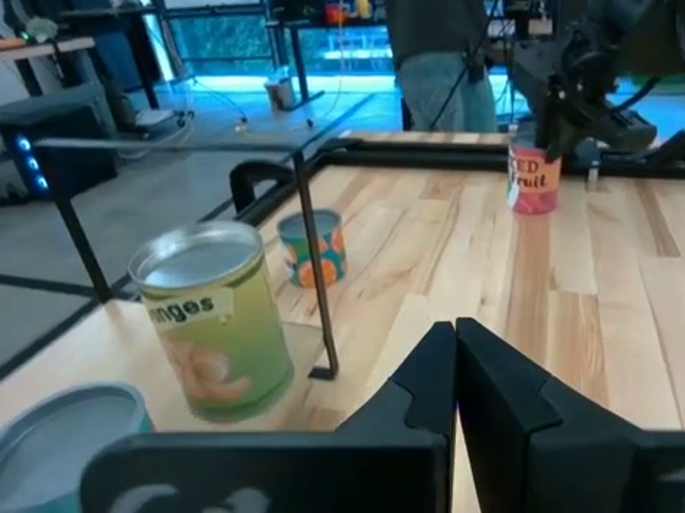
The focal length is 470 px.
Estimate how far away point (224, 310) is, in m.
0.232
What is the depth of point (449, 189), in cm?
65.2
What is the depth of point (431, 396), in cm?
6.8
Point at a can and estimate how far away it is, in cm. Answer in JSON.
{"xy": [199, 275], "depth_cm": 22.7}
